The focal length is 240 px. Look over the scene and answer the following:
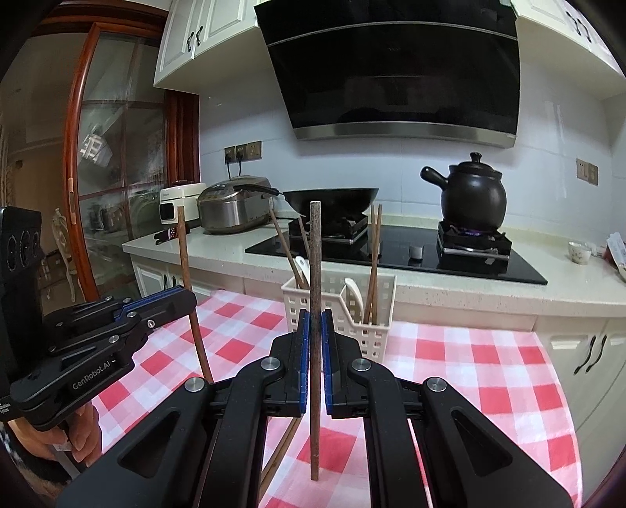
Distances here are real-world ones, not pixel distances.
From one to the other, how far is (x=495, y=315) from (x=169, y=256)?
93.3 centimetres

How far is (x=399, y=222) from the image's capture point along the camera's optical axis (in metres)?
0.959

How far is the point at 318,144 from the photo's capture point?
1000 millimetres

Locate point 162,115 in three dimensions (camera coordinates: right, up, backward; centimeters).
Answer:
(-94.5, 88.5, -107.7)

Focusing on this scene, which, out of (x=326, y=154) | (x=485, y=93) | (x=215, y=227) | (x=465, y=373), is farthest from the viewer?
(x=326, y=154)

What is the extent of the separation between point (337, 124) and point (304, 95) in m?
0.178

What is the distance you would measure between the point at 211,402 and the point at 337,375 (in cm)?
4.4

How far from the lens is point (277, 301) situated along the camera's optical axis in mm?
588

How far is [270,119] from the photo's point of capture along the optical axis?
3.432ft

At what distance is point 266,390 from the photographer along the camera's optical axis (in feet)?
0.228

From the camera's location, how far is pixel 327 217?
0.715 m

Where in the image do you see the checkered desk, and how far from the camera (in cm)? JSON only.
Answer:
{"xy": [489, 375], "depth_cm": 28.6}

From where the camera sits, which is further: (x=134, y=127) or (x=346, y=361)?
(x=134, y=127)

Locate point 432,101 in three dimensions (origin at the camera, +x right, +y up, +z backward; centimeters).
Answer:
(40.6, 54.5, -63.3)

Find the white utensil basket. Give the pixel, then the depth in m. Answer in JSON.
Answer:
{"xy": [375, 308], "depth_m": 0.343}

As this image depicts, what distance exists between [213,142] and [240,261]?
1023 millimetres

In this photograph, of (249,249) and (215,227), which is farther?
(215,227)

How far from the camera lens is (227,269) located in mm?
605

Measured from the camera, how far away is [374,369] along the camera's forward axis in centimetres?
7.7
